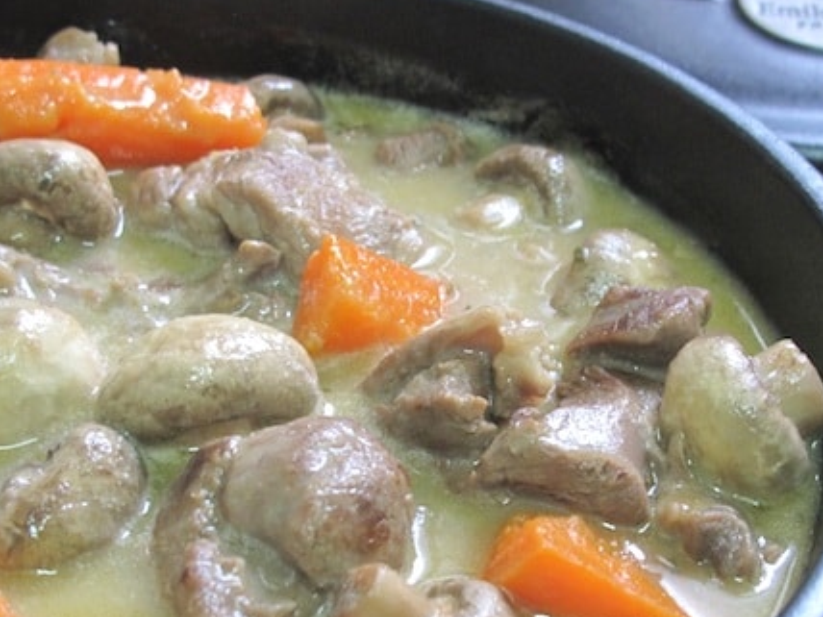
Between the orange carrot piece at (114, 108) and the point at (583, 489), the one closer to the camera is the point at (583, 489).
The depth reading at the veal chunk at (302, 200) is 41.8 cm.
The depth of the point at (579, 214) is 44.6 cm.
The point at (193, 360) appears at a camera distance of 36.5 cm.
